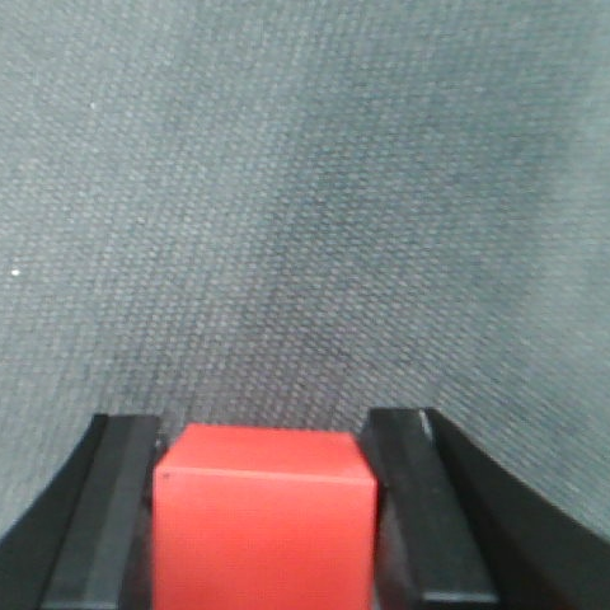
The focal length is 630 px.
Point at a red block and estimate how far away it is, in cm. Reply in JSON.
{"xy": [266, 511], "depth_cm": 9.1}
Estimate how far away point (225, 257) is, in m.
0.129
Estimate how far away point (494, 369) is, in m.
0.127
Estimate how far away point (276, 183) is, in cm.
13.0
